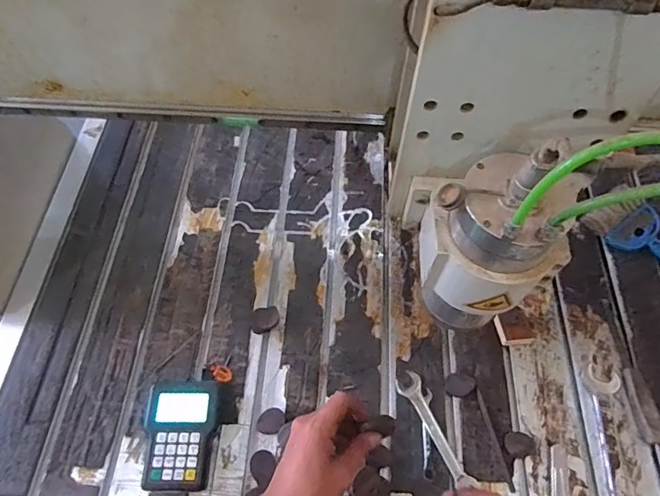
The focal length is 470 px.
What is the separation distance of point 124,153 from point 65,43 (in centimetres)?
46.4

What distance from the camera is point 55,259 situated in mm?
841

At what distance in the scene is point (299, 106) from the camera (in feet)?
1.89

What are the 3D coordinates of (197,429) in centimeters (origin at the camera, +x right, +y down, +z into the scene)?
(-19.4, 26.6, 68.2)

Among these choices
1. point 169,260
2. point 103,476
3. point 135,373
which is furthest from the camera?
point 169,260

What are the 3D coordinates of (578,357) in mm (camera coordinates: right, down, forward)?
(409, 180, 766)

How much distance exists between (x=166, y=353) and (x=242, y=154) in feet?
1.40

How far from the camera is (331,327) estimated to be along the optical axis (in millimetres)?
787

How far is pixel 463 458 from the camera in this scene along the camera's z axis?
2.282 feet

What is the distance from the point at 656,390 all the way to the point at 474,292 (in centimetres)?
47.5

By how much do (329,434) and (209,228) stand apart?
544 millimetres

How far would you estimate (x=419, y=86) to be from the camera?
0.39m

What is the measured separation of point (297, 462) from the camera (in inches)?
16.83

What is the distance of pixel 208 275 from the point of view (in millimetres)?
835

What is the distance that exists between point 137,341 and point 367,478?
16.81 inches

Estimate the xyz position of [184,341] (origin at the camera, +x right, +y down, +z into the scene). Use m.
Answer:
(-0.243, 0.155, 0.775)

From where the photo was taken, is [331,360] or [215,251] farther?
[215,251]

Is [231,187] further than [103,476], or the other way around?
[231,187]

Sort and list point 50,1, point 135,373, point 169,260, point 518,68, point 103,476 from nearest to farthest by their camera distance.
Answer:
1. point 518,68
2. point 50,1
3. point 103,476
4. point 135,373
5. point 169,260

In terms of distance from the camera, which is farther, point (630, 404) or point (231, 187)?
point (231, 187)

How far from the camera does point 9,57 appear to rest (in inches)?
21.15

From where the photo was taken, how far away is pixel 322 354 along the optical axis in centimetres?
76.7

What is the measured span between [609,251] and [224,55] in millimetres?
747
